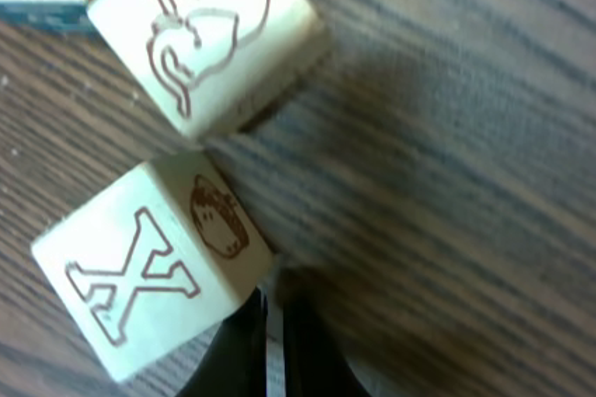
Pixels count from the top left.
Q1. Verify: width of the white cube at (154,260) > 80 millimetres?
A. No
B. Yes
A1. A. No

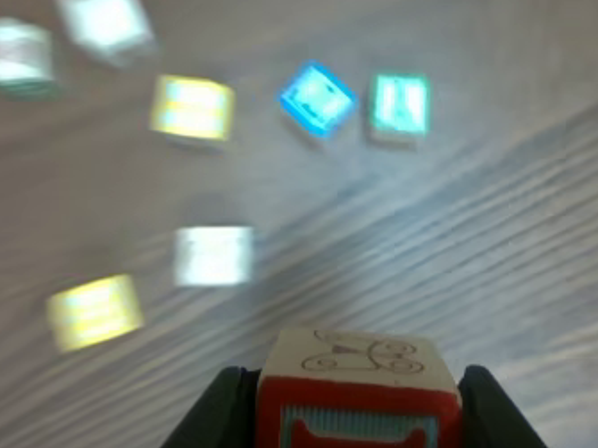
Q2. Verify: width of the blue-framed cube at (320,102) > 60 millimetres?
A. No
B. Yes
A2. A. No

